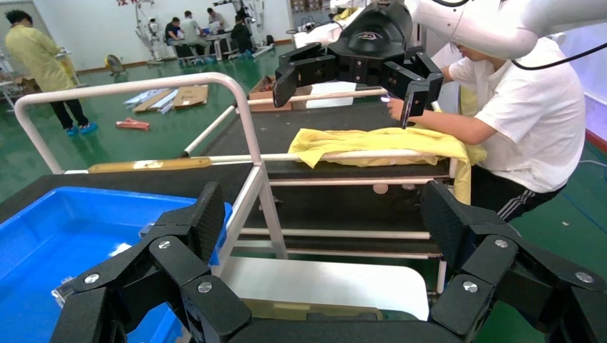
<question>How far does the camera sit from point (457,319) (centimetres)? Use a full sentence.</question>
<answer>From the lens, point (457,319) is about 7.2 centimeters away.</answer>
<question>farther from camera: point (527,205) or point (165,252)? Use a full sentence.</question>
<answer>Of point (527,205) and point (165,252), the one farther from the camera is point (527,205).</answer>
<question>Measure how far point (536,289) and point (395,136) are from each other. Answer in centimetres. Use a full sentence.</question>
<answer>Taking depth into account, point (536,289) and point (395,136) are 107.3 centimeters apart.</answer>
